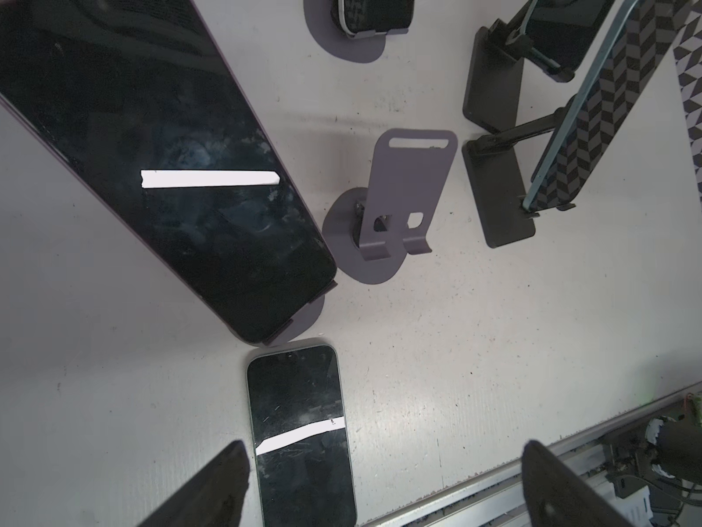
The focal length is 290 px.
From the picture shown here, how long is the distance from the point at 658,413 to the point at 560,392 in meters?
0.189

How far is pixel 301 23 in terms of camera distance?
1.004ft

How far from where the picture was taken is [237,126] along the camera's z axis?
0.481ft

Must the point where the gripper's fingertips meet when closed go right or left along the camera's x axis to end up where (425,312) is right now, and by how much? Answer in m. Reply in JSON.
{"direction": "right", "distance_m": 0.070}

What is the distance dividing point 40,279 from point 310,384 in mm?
197

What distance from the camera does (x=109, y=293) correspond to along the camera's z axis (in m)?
0.223

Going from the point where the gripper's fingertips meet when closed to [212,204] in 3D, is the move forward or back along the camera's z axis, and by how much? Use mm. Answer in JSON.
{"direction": "forward", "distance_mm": 62}

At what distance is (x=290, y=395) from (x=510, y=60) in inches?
17.78

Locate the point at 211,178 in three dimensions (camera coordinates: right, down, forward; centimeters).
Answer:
(-6.6, -3.7, 14.9)

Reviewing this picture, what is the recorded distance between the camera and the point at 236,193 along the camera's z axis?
0.157 metres

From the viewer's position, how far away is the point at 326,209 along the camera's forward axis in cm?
28.1

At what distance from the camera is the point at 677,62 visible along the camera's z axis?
22.03 inches

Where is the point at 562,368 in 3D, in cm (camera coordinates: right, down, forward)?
(25.6, 11.8, 33.3)

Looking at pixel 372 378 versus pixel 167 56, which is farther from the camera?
pixel 372 378

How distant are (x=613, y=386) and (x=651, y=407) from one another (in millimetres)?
87

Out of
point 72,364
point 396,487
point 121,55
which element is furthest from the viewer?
point 396,487

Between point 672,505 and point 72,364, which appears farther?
point 672,505

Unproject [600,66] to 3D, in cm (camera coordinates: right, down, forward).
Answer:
(17.7, -13.1, 20.4)

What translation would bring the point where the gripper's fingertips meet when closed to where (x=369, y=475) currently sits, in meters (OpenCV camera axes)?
(0.009, 0.119, 0.158)

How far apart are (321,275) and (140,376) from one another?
0.490 feet

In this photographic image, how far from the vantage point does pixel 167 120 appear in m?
0.134

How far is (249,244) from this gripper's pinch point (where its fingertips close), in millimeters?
120

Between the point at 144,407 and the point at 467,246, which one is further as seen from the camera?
the point at 467,246

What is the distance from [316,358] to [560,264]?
0.326 metres

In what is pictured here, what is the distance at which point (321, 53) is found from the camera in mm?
307

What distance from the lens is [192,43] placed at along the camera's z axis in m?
0.129

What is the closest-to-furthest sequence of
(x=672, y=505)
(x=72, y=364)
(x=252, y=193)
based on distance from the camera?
(x=252, y=193) < (x=72, y=364) < (x=672, y=505)
